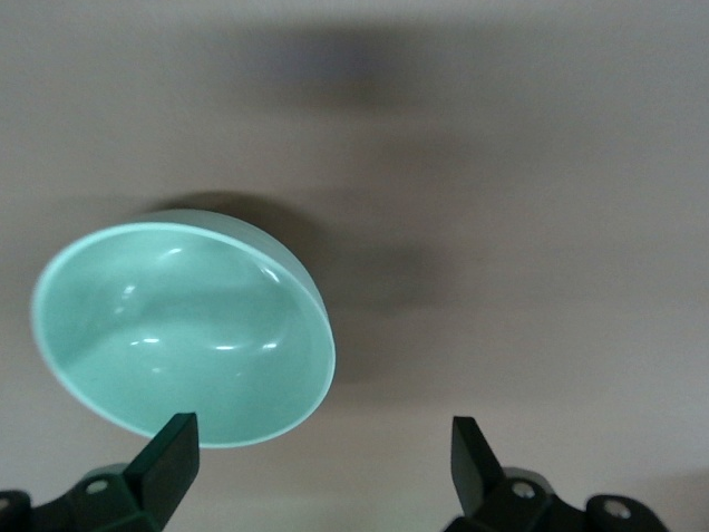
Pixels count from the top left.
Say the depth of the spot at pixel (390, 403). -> about 294 mm
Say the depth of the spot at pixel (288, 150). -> about 205 mm
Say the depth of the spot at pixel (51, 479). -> about 336 mm
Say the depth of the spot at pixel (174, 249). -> about 223 mm
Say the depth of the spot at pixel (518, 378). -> about 283 mm
